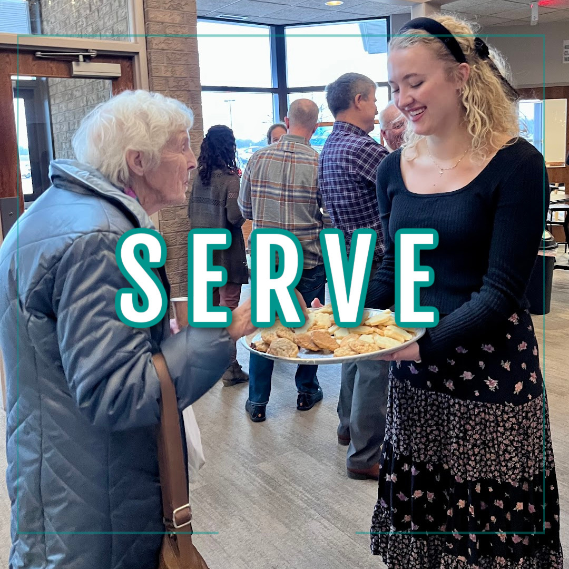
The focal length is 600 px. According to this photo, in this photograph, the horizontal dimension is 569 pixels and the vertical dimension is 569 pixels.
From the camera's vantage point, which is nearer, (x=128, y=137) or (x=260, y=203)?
(x=128, y=137)

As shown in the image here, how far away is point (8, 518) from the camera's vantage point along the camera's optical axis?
2.50 m

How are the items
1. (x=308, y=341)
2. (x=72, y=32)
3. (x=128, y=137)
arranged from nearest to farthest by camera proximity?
(x=128, y=137) → (x=308, y=341) → (x=72, y=32)

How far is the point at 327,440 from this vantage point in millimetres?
3055

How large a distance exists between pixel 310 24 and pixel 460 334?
8.34 metres

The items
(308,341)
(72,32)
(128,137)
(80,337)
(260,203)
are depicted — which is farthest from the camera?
(72,32)

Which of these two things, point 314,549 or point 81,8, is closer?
point 314,549

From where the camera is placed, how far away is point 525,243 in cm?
131

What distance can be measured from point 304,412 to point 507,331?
215 centimetres

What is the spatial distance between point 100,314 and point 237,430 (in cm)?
236

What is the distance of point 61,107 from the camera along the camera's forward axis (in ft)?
12.3

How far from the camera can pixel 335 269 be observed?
1.51 meters

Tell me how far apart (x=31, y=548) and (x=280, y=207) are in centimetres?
228

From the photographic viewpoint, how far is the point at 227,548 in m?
2.23

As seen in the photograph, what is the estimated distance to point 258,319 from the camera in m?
1.16

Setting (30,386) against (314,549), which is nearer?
(30,386)

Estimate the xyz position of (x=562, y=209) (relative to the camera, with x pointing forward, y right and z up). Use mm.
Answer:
(6168, 2840, 766)

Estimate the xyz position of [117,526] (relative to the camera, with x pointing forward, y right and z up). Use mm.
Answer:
(1134, -314, -454)

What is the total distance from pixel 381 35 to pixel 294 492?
311 inches

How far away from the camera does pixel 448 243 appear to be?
4.60 feet

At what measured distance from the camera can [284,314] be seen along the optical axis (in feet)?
4.50

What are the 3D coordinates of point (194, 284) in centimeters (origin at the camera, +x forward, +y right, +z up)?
(126, -19, 0)

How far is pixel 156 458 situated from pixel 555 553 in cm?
104
